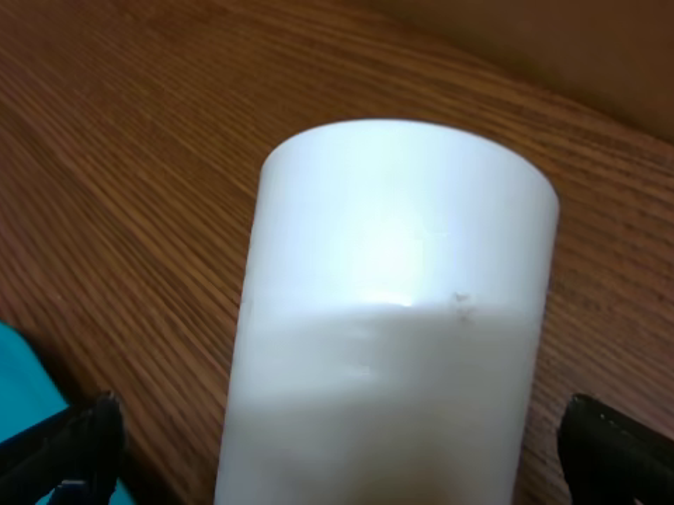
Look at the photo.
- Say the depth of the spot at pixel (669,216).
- Somewhere near 15.3cm.
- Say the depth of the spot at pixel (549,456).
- Somewhere near 12.2cm.
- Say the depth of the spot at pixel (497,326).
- Somewhere near 7.9cm.
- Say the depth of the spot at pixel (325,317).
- Somewhere near 8.0cm.
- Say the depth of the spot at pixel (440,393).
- Somewhere near 7.4cm.
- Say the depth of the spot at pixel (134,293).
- Somewhere near 16.5cm.
